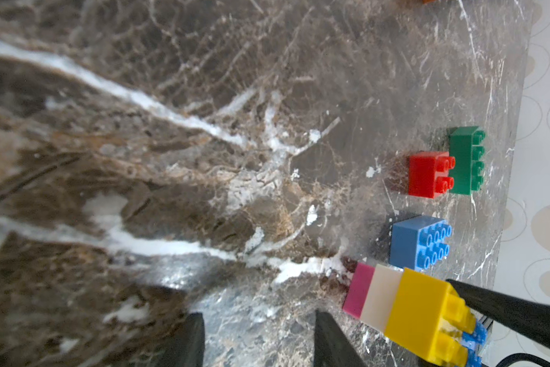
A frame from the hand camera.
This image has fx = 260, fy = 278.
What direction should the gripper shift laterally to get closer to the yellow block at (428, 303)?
right

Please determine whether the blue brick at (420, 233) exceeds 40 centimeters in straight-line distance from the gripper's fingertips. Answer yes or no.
no

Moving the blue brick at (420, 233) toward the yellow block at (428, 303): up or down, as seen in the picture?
down

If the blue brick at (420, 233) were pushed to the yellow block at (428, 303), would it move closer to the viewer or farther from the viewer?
closer

